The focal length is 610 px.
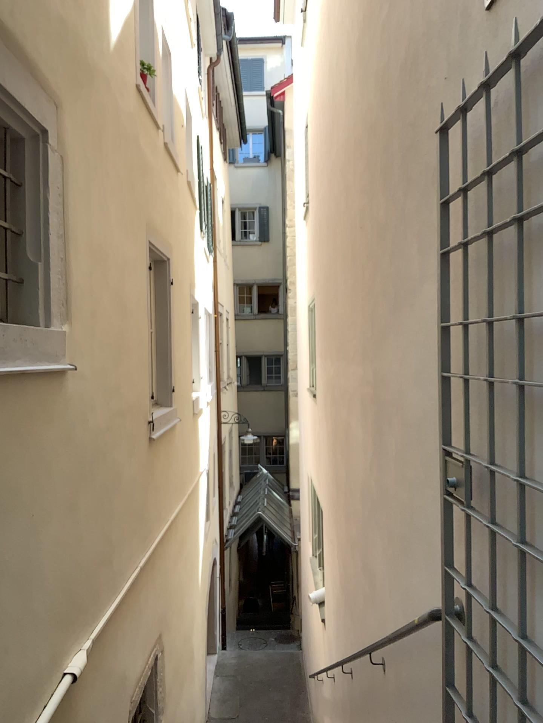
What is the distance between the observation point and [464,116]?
1.69 meters

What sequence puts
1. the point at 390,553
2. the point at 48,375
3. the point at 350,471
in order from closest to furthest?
the point at 48,375 < the point at 390,553 < the point at 350,471

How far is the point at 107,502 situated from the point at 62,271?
1541 millimetres

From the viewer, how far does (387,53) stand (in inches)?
116

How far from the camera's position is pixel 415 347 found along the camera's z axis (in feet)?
8.11

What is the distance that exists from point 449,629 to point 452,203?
4.23 ft

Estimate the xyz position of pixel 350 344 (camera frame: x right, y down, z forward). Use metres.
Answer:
(0.54, -0.10, 4.22)

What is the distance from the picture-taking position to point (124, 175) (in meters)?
4.30

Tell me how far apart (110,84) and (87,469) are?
95.9 inches

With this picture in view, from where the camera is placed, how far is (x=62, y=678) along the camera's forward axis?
301 cm

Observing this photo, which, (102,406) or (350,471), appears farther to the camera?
(350,471)

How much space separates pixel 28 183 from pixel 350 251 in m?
2.22

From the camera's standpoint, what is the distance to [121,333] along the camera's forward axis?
13.9 feet

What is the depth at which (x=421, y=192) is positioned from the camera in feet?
7.75

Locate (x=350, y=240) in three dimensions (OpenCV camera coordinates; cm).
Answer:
(55, -83, 427)

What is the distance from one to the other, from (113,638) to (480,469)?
3041mm

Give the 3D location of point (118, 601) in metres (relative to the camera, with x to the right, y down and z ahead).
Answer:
(-1.02, 1.60, 4.04)

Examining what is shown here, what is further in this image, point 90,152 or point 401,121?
point 90,152

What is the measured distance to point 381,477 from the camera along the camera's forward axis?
11.0ft

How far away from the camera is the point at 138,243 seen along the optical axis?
4754 millimetres

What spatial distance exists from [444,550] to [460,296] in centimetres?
79

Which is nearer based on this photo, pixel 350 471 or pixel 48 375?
pixel 48 375

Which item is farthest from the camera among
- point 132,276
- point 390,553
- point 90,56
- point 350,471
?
point 132,276
